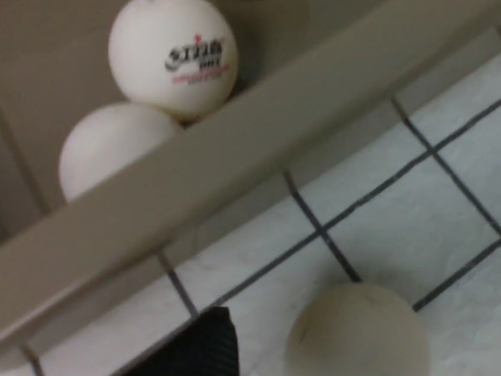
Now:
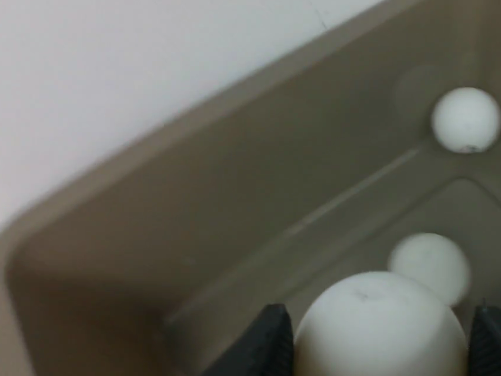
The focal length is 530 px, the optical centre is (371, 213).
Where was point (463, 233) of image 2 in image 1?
out of view
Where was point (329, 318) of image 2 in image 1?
moved
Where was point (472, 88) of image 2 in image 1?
out of view
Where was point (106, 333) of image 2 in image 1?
out of view
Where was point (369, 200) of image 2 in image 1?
out of view
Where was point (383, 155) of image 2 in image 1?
out of view
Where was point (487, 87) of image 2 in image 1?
out of view
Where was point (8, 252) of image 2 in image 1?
out of view
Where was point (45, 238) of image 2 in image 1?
out of view
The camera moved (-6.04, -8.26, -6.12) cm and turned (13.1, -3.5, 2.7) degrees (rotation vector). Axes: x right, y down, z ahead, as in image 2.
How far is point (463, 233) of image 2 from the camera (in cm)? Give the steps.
Same point in image 1: out of view, so can't triangulate
Depth ~ 30.1 cm
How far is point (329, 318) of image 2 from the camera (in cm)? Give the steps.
Same point in image 1: it moved, so can't triangulate
Depth ~ 11.4 cm
